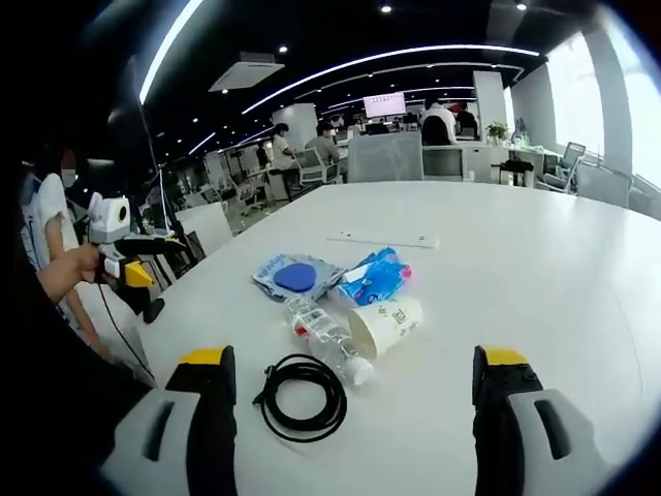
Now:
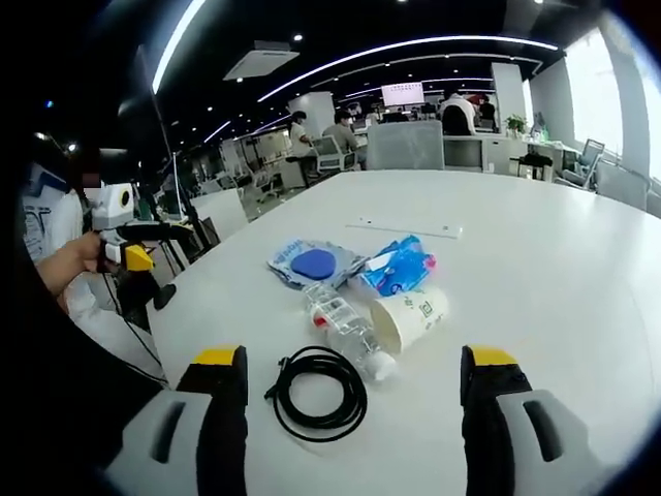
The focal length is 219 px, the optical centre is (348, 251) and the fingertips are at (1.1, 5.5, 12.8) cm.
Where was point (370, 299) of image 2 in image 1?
[347, 309]
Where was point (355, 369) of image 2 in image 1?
[335, 375]
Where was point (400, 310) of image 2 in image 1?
[374, 318]
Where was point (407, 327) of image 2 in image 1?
[382, 334]
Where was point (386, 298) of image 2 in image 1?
[362, 307]
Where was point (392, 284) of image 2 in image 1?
[369, 295]
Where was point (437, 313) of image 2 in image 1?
[411, 320]
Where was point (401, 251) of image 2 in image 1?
[377, 263]
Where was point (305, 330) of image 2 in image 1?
[288, 339]
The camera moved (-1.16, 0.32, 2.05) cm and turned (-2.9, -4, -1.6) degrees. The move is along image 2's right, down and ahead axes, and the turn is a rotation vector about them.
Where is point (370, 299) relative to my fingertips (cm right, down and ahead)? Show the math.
Same point in image 1: (347, 309)
Lens distortion: small
Corrected for the turn = (347, 309) rotated by (2.9, 4, 1.6) degrees = (361, 298)
Shift in x = 361 - 370 = -9 px, too small to triangulate
Estimated depth ~ 35.0 cm
Right of the camera = (x - centre x) * depth / focal length = (370 - 348) * 35.0 / 219 = 3.5 cm
Down from the camera = (y - centre y) * depth / focal length = (299 - 251) * 35.0 / 219 = 7.7 cm
From the fingertips = (right, down, depth) - fingertips = (3.5, 7.7, 35.0) - (1.1, 5.5, 12.8) = (2.4, 2.2, 22.2) cm
Is that point where the fingertips would close? no
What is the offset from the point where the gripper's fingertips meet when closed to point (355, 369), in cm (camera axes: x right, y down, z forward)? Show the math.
Same point in image 1: (335, 375)
Lens distortion: too large to triangulate
Estimated depth ~ 24.0 cm
Right of the camera ~ 0.9 cm
Down from the camera ~ 14.4 cm
From the fingertips = (right, down, depth) - fingertips = (0.9, 14.4, 24.0) - (1.1, 5.5, 12.8) = (-0.2, 8.9, 11.2) cm
Is that point where the fingertips would close? no
